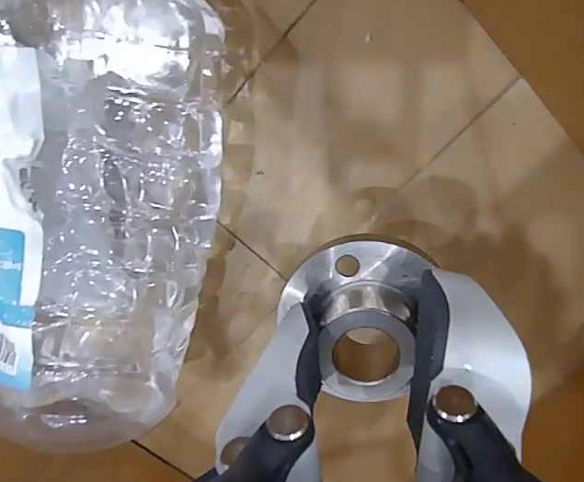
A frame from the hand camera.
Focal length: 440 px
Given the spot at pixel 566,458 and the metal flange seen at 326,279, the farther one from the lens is the spot at pixel 566,458.
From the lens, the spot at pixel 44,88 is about 125 mm away.
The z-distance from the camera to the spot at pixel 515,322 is 176 mm.
